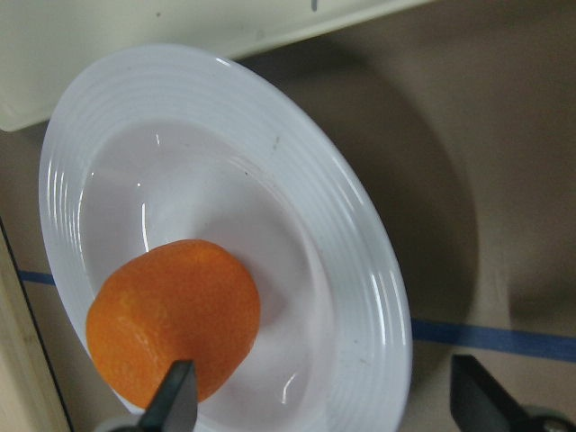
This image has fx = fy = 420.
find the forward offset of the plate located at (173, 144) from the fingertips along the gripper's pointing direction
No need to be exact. 0.04 m
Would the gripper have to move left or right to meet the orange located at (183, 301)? Left
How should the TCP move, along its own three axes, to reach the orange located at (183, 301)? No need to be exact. 0.06 m to the left / 0.02 m up / 0.01 m forward
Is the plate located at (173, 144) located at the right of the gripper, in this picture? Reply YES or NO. NO
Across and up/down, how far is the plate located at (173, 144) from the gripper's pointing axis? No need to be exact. 0.07 m to the left / 0.09 m up
